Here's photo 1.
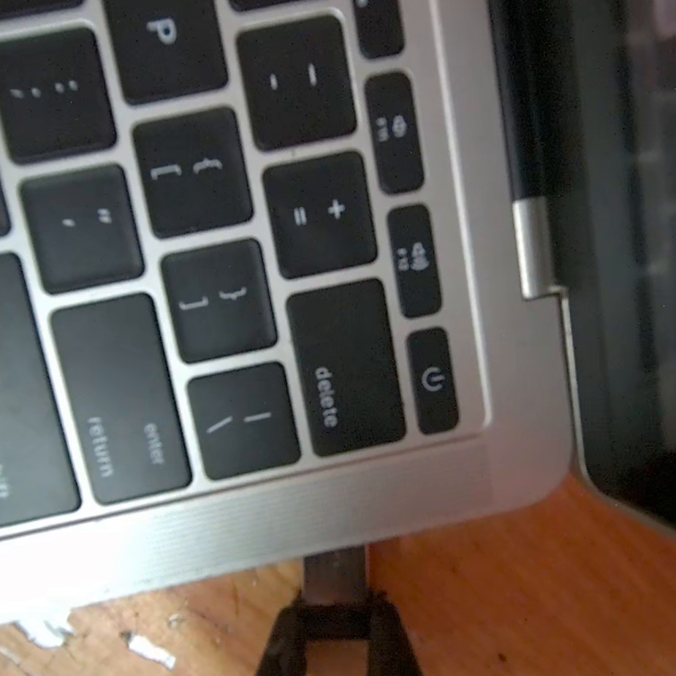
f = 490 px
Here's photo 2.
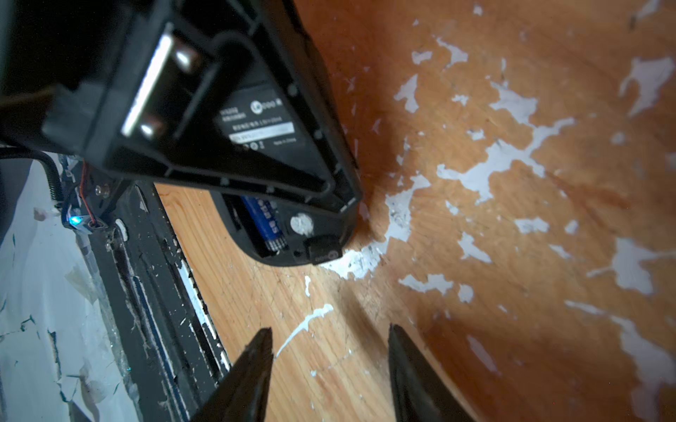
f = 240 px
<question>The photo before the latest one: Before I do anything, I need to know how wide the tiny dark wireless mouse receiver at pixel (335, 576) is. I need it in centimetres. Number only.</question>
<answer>1.2</answer>
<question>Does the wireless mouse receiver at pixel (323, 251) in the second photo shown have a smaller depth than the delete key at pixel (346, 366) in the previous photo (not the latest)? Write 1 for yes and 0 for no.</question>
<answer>0</answer>
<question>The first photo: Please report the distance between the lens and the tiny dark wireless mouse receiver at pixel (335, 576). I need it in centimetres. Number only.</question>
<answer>9.1</answer>
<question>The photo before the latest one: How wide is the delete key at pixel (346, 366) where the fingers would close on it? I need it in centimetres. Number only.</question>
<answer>1.6</answer>
